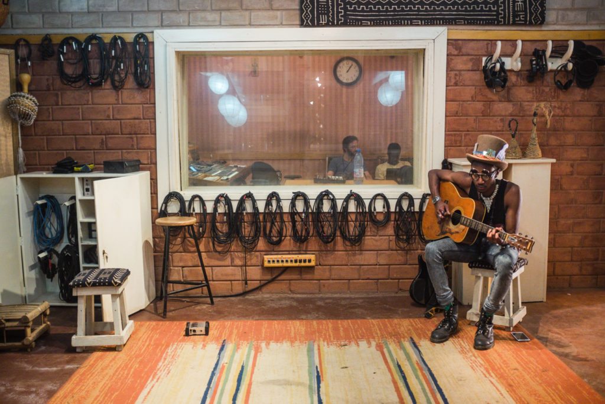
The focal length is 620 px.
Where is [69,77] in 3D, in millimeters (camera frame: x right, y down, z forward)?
(-2184, -1168, 5836)

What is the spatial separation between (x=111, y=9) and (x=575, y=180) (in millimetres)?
4714

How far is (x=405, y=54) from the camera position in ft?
19.8

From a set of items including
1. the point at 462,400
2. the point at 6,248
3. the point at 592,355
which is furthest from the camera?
the point at 6,248

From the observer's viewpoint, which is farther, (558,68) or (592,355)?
(558,68)

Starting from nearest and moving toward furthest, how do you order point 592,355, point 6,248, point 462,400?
point 462,400, point 592,355, point 6,248

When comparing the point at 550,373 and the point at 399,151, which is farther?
the point at 399,151

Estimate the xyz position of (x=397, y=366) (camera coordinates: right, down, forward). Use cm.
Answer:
(67, 115, 435)

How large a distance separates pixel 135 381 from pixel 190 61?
3.16 m

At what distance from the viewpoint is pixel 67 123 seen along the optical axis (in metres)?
5.91

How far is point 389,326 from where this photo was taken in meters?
5.16

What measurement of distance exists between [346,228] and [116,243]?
2136 millimetres

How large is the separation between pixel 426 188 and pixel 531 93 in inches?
52.4

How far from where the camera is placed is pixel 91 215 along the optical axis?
553 cm

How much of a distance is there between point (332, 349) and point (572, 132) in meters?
3.25

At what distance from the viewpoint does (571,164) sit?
604 cm

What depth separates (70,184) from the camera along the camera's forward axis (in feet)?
19.5

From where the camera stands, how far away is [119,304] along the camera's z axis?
4820mm

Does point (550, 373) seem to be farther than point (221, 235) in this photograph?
No

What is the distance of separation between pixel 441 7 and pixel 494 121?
1.17 metres

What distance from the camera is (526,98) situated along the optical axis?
5914mm

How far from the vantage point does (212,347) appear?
472cm

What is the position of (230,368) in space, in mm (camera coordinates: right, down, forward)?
(-499, 1158, 4328)
